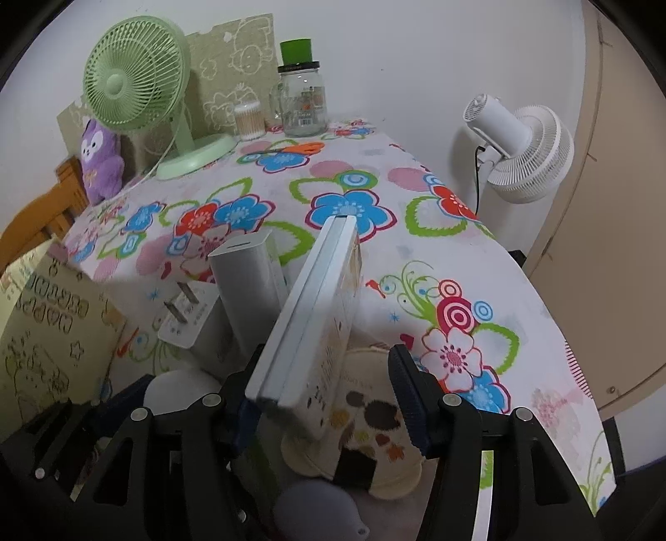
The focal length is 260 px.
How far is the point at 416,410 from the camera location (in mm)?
75

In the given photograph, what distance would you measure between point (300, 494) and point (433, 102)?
2.422ft

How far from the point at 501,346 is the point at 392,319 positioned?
0.247ft

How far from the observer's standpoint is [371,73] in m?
0.424

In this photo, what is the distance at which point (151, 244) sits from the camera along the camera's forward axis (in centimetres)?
23.4

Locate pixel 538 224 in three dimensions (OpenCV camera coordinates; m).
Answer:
(0.983, -0.285, 0.895)

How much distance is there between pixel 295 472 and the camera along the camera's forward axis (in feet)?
0.331

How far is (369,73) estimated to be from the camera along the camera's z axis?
0.424 m

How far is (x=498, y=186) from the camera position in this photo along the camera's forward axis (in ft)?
1.578

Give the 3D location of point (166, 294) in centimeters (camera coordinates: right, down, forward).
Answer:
(-13.7, 0.8, 18.3)

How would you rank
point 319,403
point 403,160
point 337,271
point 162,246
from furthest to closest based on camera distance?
point 403,160, point 162,246, point 337,271, point 319,403

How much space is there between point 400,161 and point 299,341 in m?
0.301

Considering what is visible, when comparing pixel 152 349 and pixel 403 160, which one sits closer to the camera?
pixel 152 349

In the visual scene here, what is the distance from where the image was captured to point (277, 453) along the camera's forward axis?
10.8 centimetres

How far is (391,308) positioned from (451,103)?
0.651 meters

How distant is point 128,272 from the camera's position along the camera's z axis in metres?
0.208

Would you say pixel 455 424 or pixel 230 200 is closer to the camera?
pixel 455 424

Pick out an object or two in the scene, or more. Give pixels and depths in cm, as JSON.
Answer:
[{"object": "tilted slim box", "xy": [310, 316], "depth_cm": 10.0}]
